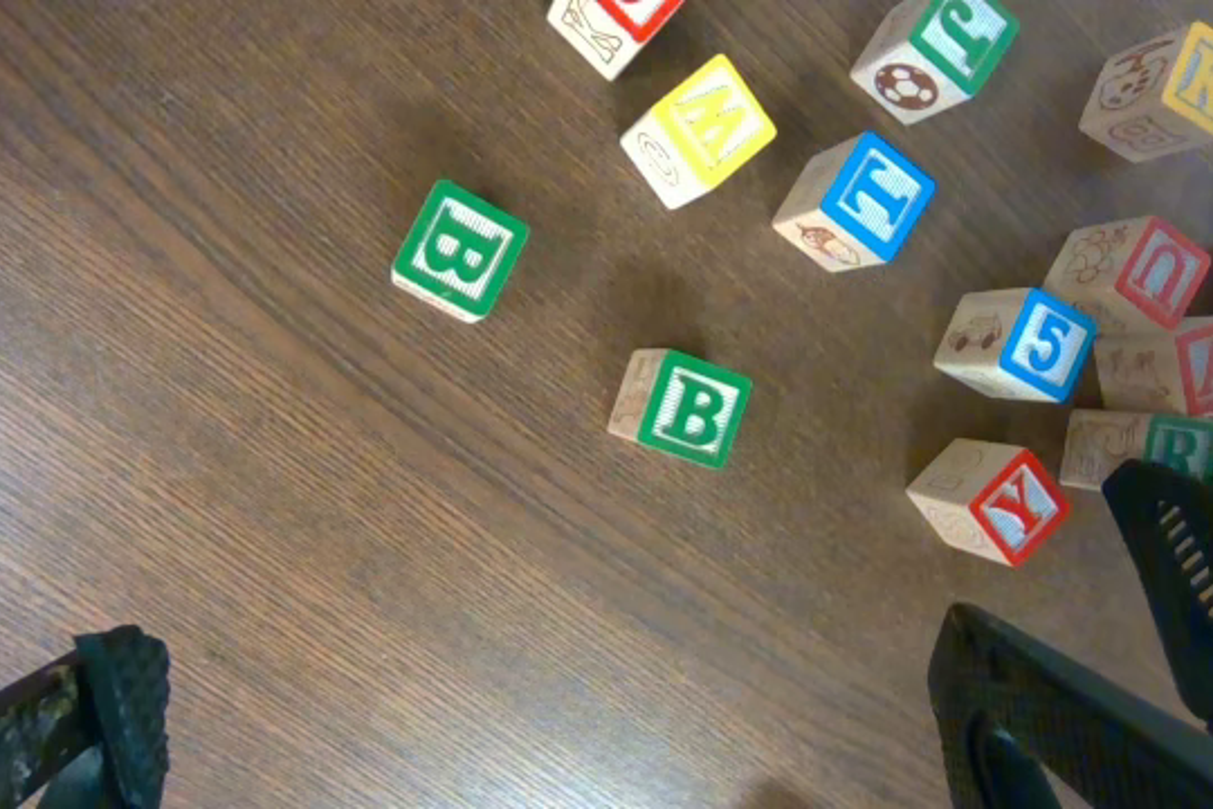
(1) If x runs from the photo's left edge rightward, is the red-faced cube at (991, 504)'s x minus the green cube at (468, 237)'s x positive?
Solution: Yes
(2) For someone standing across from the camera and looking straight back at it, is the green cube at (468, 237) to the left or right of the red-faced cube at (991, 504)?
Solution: Right
